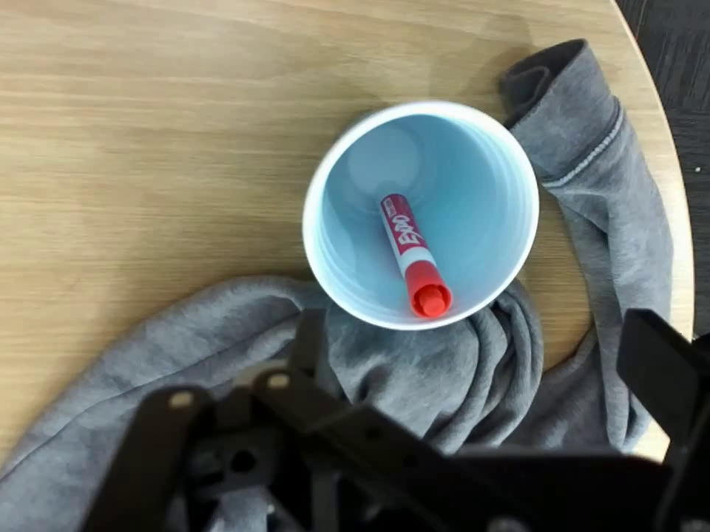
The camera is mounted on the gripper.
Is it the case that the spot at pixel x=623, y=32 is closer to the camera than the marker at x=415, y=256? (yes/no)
no

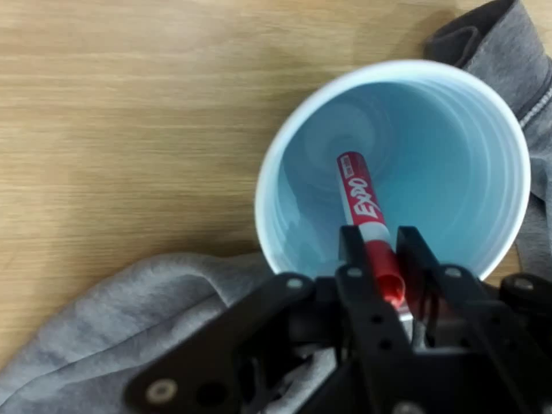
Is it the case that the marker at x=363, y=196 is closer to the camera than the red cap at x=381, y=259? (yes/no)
no

